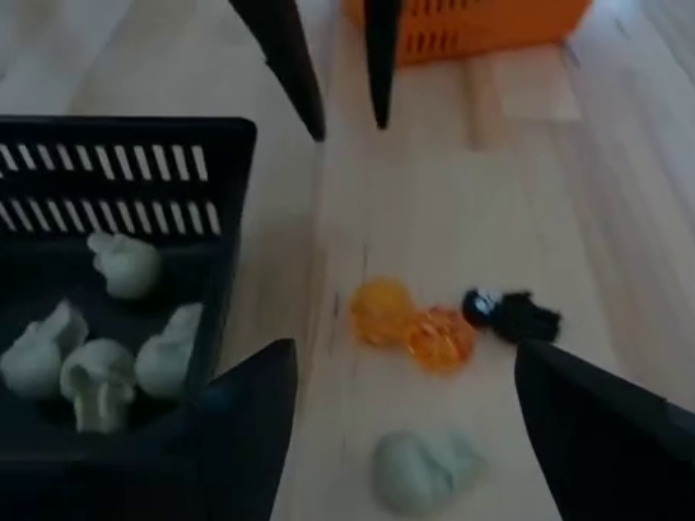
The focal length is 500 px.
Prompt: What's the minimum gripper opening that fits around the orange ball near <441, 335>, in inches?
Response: roughly 0.9 in

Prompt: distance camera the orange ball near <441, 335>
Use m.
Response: The orange ball near <441, 335> sits about 0.171 m away.

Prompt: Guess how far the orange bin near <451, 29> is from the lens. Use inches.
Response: That's 10.7 in.

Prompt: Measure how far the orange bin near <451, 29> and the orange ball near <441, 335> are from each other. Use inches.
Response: The distance is about 7.4 in.

